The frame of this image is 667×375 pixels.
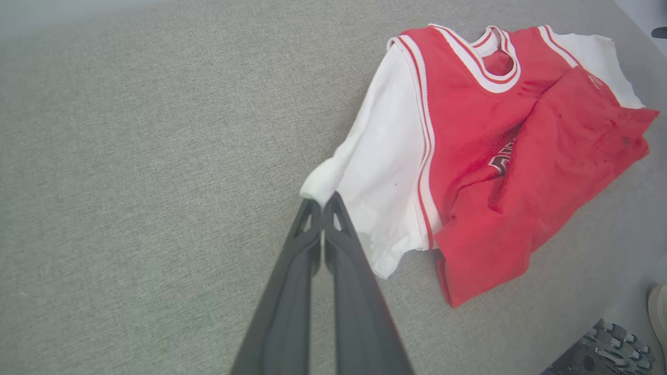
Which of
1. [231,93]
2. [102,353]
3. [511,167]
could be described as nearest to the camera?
[102,353]

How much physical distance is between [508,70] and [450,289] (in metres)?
0.243

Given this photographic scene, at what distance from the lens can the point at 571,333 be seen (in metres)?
0.223

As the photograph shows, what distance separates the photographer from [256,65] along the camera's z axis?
0.247 metres

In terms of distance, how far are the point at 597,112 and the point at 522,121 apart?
0.102 m

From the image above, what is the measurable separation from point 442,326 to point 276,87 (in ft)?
0.828

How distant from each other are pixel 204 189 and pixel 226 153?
34 millimetres

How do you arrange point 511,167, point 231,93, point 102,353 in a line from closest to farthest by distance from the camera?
point 102,353 → point 511,167 → point 231,93

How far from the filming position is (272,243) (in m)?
0.194

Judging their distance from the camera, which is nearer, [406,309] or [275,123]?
[406,309]

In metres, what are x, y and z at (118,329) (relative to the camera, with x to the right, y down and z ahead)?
(-0.144, 0.101, 0.164)

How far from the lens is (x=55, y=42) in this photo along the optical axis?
242 mm

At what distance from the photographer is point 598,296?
0.237 meters

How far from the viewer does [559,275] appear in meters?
0.233

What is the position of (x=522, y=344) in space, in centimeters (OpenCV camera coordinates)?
(16.6, 14.2, 21.1)

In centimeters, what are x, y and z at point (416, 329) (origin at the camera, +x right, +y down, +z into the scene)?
(6.6, 11.7, 19.7)

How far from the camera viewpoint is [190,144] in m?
0.211

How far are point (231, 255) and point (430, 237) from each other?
0.502 ft

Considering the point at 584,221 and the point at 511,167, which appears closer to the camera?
the point at 511,167

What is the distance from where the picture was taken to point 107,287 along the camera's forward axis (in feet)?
0.560

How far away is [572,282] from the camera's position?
234 millimetres

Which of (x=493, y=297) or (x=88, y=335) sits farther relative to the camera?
(x=493, y=297)

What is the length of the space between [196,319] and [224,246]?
0.051 m
